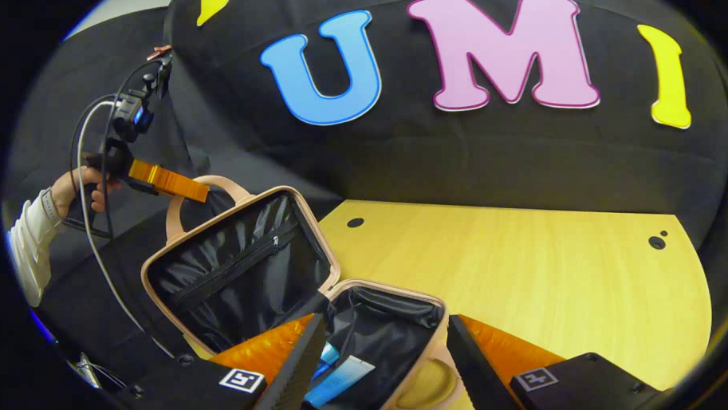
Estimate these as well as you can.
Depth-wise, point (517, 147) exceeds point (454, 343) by 0.375 meters.
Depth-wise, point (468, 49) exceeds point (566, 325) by 0.119 meters.
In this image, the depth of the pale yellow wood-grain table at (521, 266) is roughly 0.439 meters.
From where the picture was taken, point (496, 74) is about 0.406 meters away.
